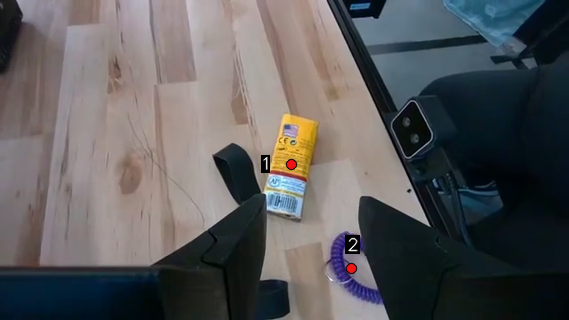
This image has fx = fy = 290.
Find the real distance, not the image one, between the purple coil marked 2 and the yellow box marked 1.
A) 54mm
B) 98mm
B)

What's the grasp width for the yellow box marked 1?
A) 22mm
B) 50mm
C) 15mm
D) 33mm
D)

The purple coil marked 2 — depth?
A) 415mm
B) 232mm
B)

